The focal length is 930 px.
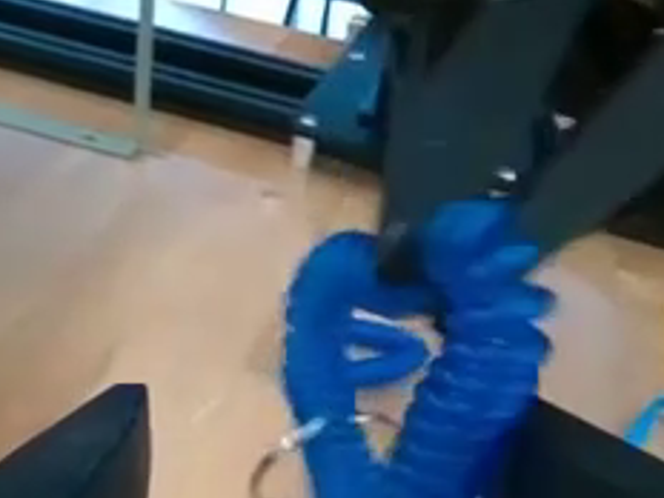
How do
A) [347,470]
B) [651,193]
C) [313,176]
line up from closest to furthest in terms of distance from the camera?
[347,470] < [651,193] < [313,176]

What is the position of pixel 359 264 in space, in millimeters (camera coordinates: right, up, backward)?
(3, -2, -111)

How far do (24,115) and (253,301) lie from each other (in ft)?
0.638

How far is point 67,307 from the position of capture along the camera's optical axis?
373mm

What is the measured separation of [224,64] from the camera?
561 mm

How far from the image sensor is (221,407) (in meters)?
0.342

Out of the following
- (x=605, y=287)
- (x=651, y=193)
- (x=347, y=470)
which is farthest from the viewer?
(x=605, y=287)

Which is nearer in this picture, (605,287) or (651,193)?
(651,193)

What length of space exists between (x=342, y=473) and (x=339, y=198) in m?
0.383

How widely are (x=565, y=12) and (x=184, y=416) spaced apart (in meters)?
0.247

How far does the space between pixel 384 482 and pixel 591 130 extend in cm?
4.9

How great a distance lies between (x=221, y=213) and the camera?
45.6 cm

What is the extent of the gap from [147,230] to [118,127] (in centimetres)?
10.1

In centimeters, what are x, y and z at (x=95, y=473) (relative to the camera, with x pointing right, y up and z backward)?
(-2.0, -1.9, -7.7)

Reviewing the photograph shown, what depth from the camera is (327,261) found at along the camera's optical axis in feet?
0.374

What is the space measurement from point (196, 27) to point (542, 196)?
0.529m

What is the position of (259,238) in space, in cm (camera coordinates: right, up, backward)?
(-3.6, 0.5, -44.3)

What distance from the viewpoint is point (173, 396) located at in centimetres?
34.3

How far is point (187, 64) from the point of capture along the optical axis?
0.569 m

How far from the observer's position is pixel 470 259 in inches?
4.00

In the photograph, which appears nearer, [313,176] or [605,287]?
[605,287]

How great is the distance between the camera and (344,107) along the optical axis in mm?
518

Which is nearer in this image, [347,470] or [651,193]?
[347,470]
